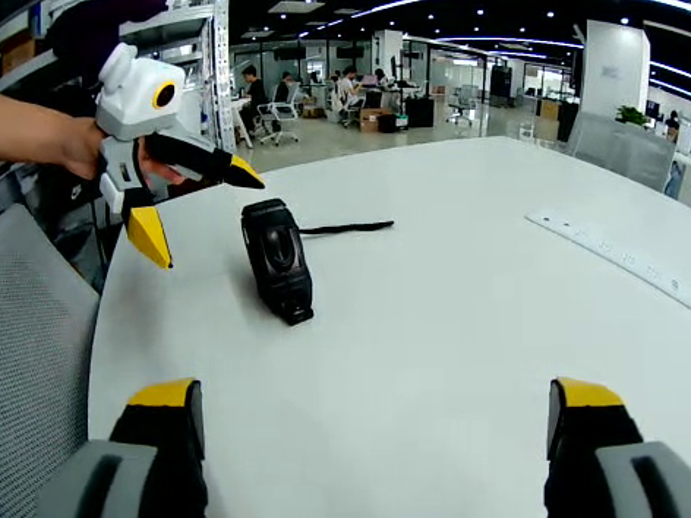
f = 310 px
(1) Does the camera see the point at (x=428, y=16) from a shorter distance than the point at (x=224, y=226)? (Y/N)
Solution: N
(2) So is the point at (x=406, y=157) further from the camera than 100 cm, would you say? (Y/N)
Solution: N
(3) What's the range from the camera to the point at (x=347, y=224), in centimeters? Reply in plain English.
Solution: Looking through the camera, the point at (x=347, y=224) is about 41.2 cm away.
(4) Which is the more distant of the point at (x=346, y=379) and the point at (x=328, y=460)? Reply in plain English.
Solution: Between the point at (x=328, y=460) and the point at (x=346, y=379), the one that lies farther from the camera is the point at (x=346, y=379).
(5) Can you tell how far the point at (x=524, y=237) is from the camera, in centimeters? Reply in plain English.
Solution: The camera sees the point at (x=524, y=237) at a depth of 36.0 cm.
